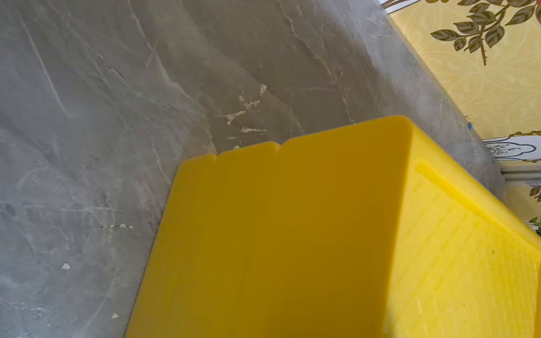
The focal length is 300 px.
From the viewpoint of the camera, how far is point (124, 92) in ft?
0.847

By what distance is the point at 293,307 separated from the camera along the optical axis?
0.331ft

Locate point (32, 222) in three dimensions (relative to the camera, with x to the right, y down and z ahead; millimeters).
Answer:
(-156, 35, 225)

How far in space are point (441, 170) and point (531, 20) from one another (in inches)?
19.19

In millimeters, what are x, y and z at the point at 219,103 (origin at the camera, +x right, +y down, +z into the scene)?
(-46, -57, 302)

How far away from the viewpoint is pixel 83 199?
24.0 centimetres

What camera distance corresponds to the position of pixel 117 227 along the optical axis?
0.821ft

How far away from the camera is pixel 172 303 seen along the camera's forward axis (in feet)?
0.623

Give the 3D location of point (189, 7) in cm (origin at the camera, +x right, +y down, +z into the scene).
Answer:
(-6.9, -13.2, 29.0)

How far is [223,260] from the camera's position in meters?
0.154

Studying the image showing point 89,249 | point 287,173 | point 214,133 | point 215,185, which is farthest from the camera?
point 214,133

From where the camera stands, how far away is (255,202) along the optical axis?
147mm

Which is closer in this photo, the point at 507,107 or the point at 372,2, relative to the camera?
the point at 372,2

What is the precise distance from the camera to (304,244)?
108 mm

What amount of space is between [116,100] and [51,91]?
3.8cm

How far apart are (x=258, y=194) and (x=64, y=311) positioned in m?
0.180

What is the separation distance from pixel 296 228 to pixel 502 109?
67.9cm

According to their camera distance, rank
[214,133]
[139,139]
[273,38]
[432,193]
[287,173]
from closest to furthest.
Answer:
[432,193]
[287,173]
[139,139]
[214,133]
[273,38]

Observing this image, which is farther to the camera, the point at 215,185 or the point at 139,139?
the point at 139,139

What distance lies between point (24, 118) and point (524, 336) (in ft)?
1.125

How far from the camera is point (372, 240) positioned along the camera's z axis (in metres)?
0.085

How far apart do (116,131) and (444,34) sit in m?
0.499

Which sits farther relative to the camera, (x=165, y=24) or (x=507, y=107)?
(x=507, y=107)
